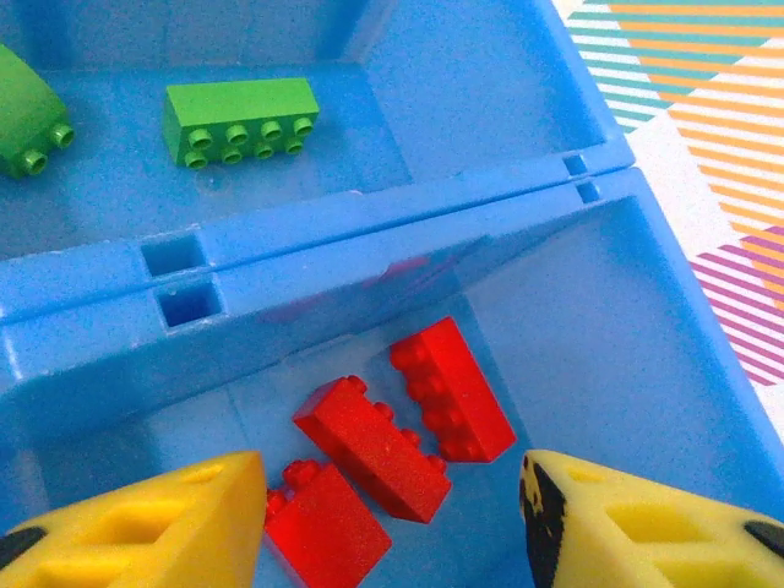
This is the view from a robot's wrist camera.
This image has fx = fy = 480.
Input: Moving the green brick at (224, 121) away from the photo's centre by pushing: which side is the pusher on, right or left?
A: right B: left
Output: A
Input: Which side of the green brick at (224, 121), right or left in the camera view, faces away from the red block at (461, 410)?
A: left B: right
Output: A
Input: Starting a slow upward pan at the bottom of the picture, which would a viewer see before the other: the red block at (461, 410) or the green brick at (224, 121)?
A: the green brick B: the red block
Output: B
